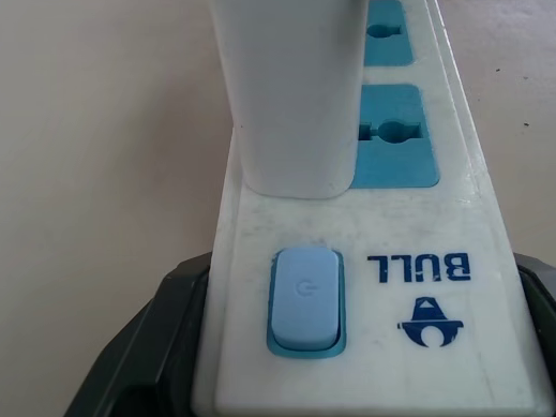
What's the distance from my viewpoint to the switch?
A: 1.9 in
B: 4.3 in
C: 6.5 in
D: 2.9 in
D
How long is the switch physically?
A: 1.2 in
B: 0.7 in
B
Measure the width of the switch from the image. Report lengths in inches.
0.4 in
